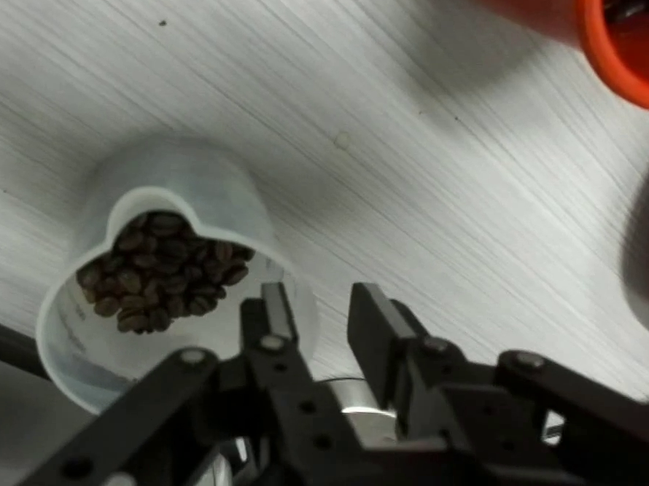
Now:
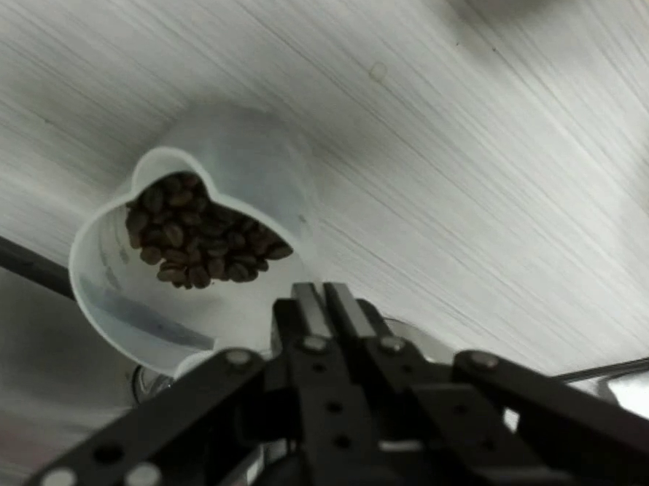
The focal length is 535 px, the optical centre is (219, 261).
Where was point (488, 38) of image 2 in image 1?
[449, 108]
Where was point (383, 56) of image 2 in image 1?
[347, 125]
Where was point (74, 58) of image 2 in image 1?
[32, 130]
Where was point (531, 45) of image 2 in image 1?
[491, 113]
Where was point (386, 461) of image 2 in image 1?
on the gripper
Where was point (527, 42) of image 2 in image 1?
[488, 111]
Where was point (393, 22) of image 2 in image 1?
[355, 93]
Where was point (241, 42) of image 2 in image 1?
[203, 113]
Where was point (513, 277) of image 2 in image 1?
[487, 334]
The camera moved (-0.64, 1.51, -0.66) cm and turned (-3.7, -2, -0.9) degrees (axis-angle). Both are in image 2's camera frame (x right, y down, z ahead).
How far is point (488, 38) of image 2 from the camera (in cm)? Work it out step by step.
Match in image 1: (449, 108)
Lens distortion: small
With the camera's turn undone = (449, 108) rotated by (3.7, 2, 0.9) degrees = (479, 71)
Parallax in y = 71 - 38 = 33 px
Pixels from centre = 71 - 261 = -190 px
Depth = (focal length * move down - pixels from centre * move ahead) / parallax = (535 * 1.51 - (-190) * (-0.66)) / 33 = (807.85 - 125.4) / 33 = 682.45 / 33 = 20.7 cm
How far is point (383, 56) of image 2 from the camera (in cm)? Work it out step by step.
Match in image 1: (347, 125)
Lens distortion: small
With the camera's turn undone = (347, 125) rotated by (3.7, 2, 0.9) degrees = (372, 88)
Parallax in y = 88 - 56 = 32 px
Pixels from centre = 88 - 261 = -173 px
Depth = (focal length * move down - pixels from centre * move ahead) / parallax = (535 * 1.51 - (-173) * (-0.66)) / 32 = (807.85 - 114.18) / 32 = 693.67 / 32 = 21.7 cm
